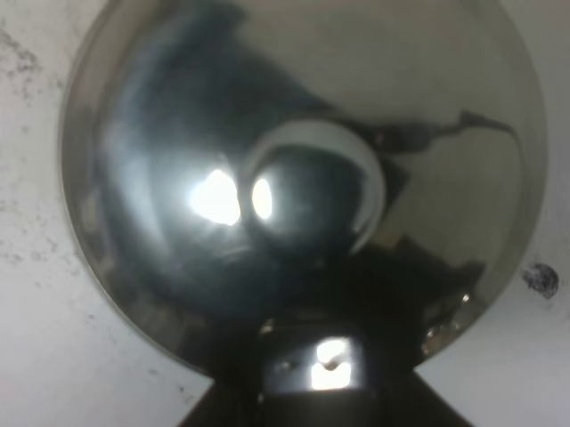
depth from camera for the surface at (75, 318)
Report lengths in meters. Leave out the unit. 0.182
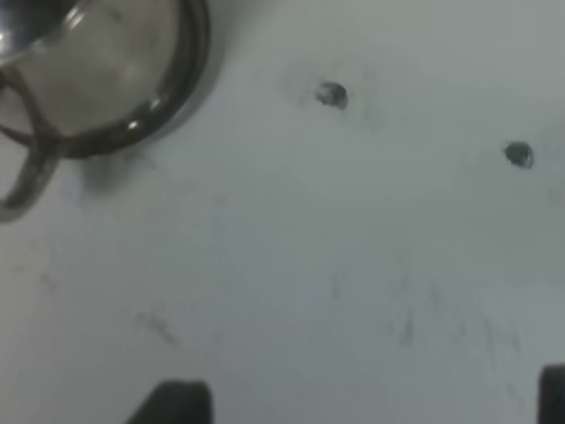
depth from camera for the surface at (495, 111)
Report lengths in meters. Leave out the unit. 0.346
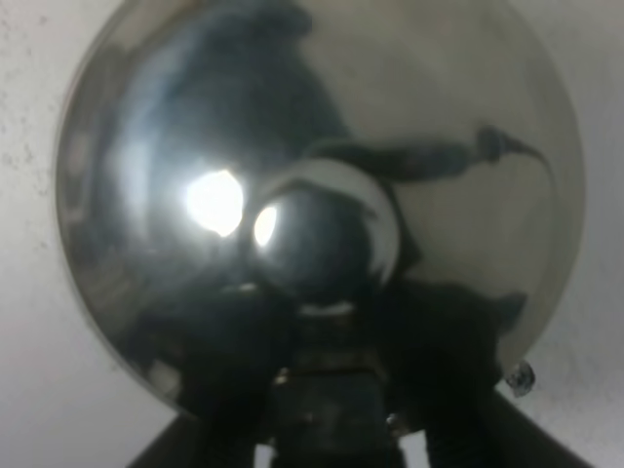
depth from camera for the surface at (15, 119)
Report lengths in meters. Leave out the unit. 0.172
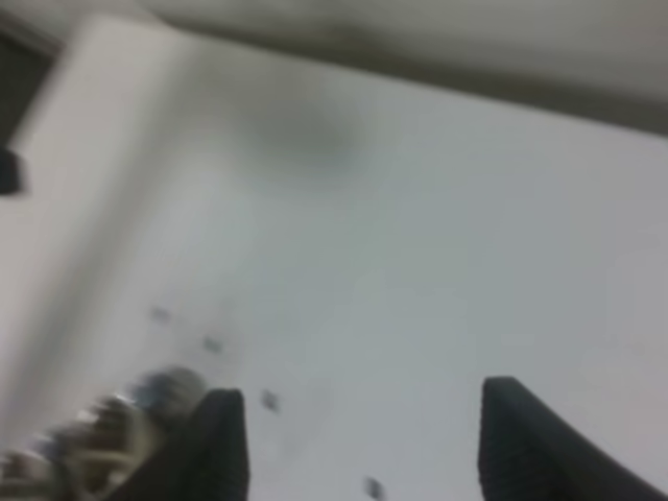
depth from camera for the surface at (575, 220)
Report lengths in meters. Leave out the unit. 0.278
